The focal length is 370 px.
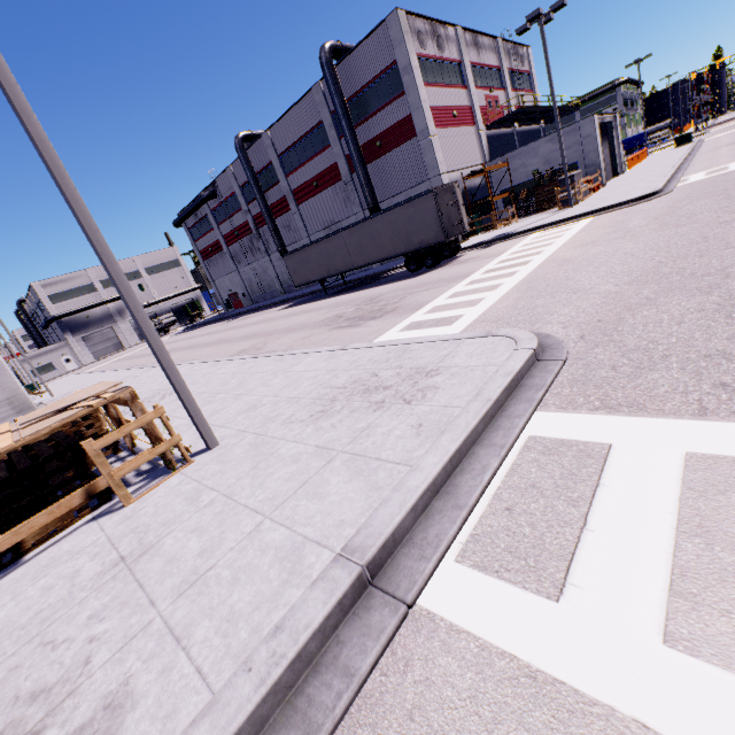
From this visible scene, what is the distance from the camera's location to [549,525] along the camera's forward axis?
313 cm

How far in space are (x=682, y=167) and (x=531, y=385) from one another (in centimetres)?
2820

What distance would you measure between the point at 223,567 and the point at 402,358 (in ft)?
16.4

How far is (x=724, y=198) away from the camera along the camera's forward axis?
39.0ft

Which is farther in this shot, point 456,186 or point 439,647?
point 456,186

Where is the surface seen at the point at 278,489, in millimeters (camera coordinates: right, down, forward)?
(-1126, 1547, 4648)

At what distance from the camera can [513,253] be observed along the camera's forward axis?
16.2 meters

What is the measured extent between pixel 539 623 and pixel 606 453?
1908 millimetres

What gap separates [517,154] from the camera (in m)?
29.9

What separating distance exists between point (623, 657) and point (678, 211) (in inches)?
601

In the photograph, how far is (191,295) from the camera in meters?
77.5

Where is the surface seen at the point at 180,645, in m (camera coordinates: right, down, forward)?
(-1.52, 2.27, 2.99)

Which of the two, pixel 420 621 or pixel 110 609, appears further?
pixel 110 609

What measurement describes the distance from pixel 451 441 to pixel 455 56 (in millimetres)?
35425

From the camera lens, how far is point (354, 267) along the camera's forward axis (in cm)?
2544

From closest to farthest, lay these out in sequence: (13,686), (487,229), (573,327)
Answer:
(13,686) → (573,327) → (487,229)

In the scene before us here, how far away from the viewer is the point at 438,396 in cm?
546

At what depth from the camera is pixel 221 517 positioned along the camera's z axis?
4531 millimetres

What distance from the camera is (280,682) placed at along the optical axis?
8.21 feet

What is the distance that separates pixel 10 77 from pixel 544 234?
18917 mm

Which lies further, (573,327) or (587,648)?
(573,327)

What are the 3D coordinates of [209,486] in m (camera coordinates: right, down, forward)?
(-2.32, 1.75, 5.40)

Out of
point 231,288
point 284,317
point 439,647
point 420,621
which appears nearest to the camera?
point 439,647
